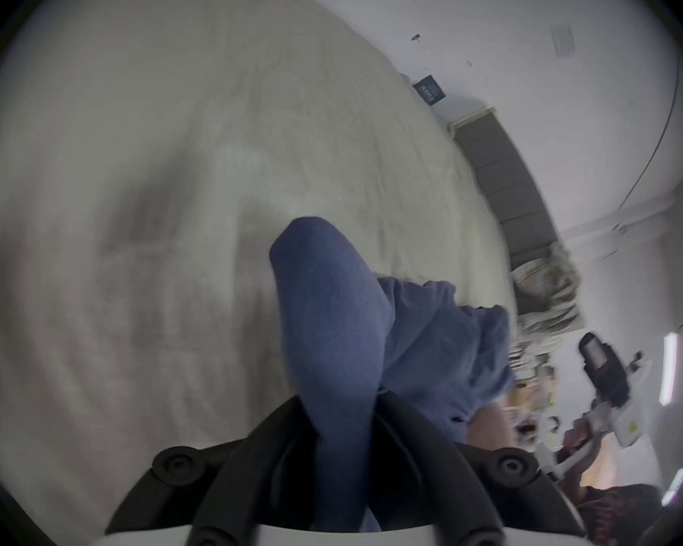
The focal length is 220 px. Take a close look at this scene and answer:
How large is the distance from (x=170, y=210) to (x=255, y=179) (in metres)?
0.047

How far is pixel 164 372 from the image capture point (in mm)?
60

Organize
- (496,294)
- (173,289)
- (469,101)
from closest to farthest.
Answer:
(173,289) < (496,294) < (469,101)

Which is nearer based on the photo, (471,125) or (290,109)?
(290,109)

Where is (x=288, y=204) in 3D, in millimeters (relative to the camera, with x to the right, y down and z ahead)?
(-29, -38, 118)

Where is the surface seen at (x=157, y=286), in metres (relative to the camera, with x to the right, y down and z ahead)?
(-0.068, 0.005, 0.065)

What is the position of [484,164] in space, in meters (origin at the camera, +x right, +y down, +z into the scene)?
(0.711, -0.546, 0.894)

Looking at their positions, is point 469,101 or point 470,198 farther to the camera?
point 469,101

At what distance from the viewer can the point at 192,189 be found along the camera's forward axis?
80mm

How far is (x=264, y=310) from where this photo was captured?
0.316 feet

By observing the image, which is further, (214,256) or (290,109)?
(290,109)

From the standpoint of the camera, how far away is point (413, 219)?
0.769 ft

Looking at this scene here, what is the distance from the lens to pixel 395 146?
25.9cm

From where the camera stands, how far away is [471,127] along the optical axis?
94.5 centimetres

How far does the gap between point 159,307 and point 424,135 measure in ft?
1.789

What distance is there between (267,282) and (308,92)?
6.68 inches

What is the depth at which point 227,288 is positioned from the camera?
86 mm

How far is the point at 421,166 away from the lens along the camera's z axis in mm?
321

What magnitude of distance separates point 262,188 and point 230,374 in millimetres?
90

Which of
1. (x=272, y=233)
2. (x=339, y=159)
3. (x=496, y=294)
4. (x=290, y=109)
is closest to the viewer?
(x=272, y=233)

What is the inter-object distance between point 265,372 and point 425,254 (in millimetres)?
207

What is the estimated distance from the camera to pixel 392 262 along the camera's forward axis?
18.1 centimetres

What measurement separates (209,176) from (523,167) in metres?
1.216
